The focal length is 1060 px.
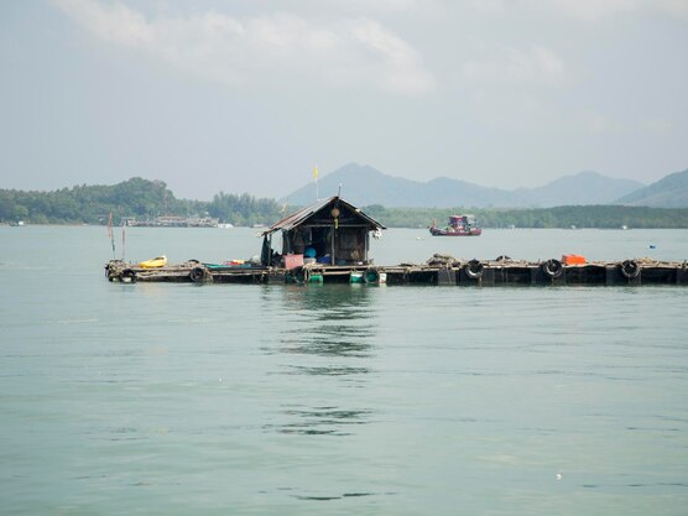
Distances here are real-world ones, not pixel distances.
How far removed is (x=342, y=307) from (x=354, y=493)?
2916cm

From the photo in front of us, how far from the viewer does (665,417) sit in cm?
2334

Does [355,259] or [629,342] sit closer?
[629,342]

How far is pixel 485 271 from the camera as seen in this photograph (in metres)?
59.0

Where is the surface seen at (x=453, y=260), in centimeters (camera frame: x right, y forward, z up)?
(635, 6169, -14)

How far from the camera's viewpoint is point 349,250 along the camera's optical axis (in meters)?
59.3

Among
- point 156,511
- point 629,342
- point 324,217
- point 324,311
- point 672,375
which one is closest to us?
point 156,511

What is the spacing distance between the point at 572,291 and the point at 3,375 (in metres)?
34.6

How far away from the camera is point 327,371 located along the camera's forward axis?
28.8m

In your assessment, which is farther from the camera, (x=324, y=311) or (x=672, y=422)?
(x=324, y=311)

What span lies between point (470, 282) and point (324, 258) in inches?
325

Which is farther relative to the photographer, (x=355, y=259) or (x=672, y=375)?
(x=355, y=259)

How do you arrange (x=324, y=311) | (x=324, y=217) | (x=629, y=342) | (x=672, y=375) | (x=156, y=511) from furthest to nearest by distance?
(x=324, y=217) > (x=324, y=311) > (x=629, y=342) > (x=672, y=375) > (x=156, y=511)

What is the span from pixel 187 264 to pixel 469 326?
25.2m

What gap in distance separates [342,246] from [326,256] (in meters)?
1.09

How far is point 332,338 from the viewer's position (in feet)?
118

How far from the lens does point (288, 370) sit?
1146 inches

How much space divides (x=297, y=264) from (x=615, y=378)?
1232 inches

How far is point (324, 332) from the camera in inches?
1476

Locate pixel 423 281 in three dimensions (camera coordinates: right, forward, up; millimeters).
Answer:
(4444, 59246, -1309)

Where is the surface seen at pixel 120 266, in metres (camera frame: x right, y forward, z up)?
(-13.05, 62.08, -0.51)

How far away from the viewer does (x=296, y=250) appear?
59.3m

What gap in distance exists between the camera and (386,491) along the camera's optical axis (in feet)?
58.0
